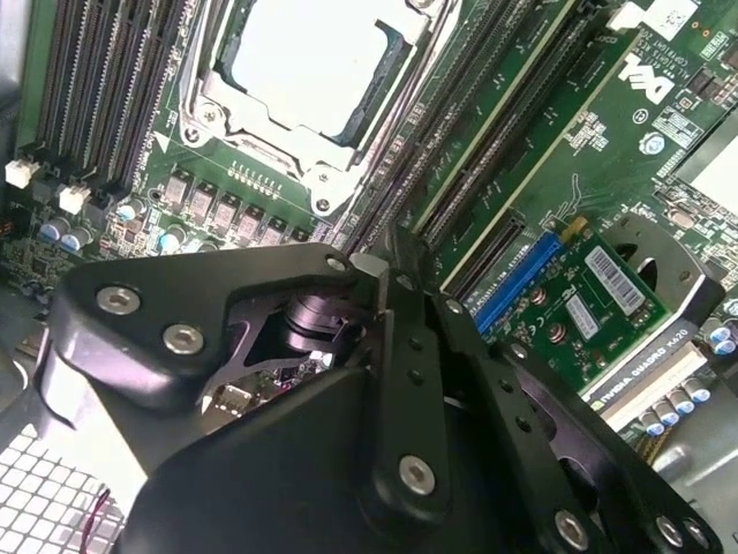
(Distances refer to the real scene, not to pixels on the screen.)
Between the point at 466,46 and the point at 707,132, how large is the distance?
93mm

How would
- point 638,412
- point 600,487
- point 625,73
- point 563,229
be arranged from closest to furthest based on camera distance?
point 600,487 → point 625,73 → point 563,229 → point 638,412

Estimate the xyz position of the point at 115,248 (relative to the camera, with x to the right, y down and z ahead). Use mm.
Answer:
(-112, -11, 202)

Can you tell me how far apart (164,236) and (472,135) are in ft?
0.421

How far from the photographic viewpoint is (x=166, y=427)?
0.069 m

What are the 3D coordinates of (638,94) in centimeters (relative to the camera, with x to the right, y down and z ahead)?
(9.4, -6.2, 15.7)

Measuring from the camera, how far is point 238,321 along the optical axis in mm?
96

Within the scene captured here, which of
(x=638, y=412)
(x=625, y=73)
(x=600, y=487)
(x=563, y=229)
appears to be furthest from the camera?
(x=638, y=412)

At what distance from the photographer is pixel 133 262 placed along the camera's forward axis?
8.2 cm

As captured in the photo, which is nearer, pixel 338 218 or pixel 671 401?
pixel 338 218

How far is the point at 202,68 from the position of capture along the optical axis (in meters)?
0.158

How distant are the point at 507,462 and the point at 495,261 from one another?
122mm

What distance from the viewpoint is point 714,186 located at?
0.531 ft

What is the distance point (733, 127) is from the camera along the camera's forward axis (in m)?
0.154

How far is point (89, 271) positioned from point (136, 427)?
0.027 m

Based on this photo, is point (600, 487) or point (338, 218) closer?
point (600, 487)

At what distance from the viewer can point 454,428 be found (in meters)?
0.089

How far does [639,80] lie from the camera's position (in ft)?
0.507

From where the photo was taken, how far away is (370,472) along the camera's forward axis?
6.3 centimetres

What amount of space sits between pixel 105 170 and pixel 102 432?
0.473 ft

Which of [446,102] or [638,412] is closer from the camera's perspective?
[446,102]

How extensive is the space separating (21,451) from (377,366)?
0.163 metres

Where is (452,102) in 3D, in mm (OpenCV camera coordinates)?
(30, -60, 160)
